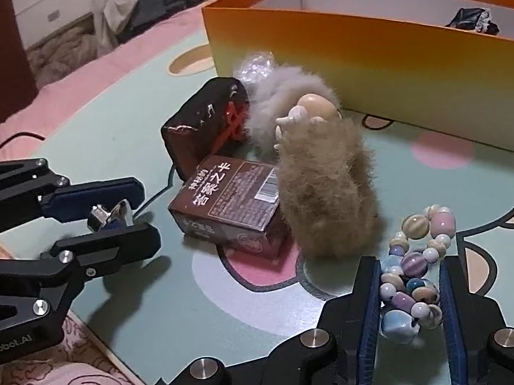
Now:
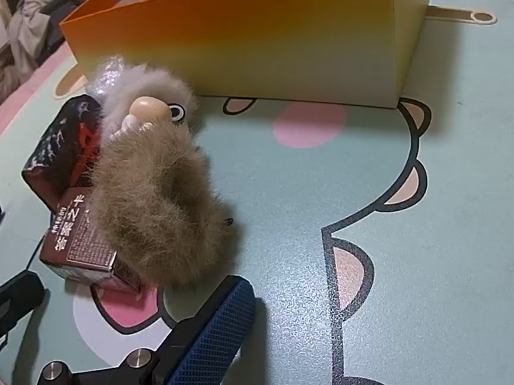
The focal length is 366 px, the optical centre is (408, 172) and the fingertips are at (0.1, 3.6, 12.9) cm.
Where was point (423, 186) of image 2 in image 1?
out of view
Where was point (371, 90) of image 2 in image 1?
[498, 134]
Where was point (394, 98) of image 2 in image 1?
out of view
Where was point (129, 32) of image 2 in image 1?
[266, 34]
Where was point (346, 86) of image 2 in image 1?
[479, 126]
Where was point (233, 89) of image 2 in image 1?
[374, 108]
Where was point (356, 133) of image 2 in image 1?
[483, 165]
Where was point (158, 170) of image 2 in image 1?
[349, 155]
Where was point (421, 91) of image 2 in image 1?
out of view
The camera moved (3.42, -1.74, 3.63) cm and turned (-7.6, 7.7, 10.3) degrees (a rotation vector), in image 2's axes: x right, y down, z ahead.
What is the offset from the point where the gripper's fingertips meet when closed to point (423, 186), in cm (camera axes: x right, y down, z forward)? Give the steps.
Match in image 1: out of view, so can't triangulate
Estimated depth ≈ 14.5 cm
Right of the camera = (x - centre x) · depth / focal length = (423 - 408) · 14.5 / 366 = 0.6 cm
Down from the camera = (y - centre y) · depth / focal length = (186 - 172) · 14.5 / 366 = 0.6 cm
Offset = (right, down, depth) - fingertips = (0.6, 0.6, 14.5) - (0.1, 3.6, 12.9) = (0.5, -3.0, 1.6) cm
If I closed now, would that point be between the fingertips? no
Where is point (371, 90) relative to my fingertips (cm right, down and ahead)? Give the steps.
Match in image 1: (498, 134)
Lens distortion: small
With the camera's turn undone = (498, 134) rotated by (7.6, -7.7, -10.3) degrees = (436, 74)
Shift in x = 436 - 371 = 65 px
Pixels from centre = 436 - 408 = 28 px
Depth = (focal length · move right - pixels from centre · move ahead) / shift = (366 · 3.42 - 28 · 3.63) / 65 = (1251.72 - 101.64) / 65 = 1150.08 / 65 = 17.7 cm
Right of the camera = (x - centre x) · depth / focal length = (371 - 408) · 17.7 / 366 = -1.8 cm
Down from the camera = (y - centre y) · depth / focal length = (90 - 172) · 17.7 / 366 = -4.0 cm
Offset = (right, down, depth) - fingertips = (-1.8, -4.0, 17.7) - (0.1, 3.6, 12.9) = (-1.9, -7.6, 4.8) cm
If I closed now, would that point be between the fingertips? no
